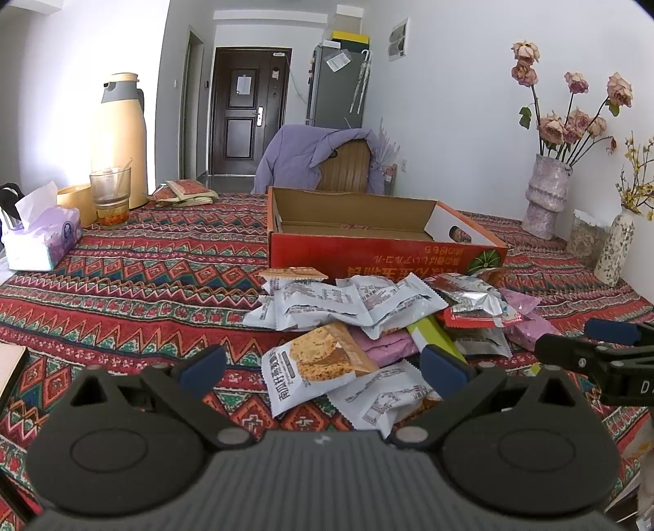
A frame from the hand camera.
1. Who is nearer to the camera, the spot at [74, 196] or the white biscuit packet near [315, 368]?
the white biscuit packet near [315, 368]
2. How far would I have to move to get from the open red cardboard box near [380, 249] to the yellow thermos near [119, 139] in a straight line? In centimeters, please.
56.5 centimetres
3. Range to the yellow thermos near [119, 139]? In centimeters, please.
48.2 centimetres
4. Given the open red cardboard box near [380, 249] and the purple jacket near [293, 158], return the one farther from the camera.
the purple jacket
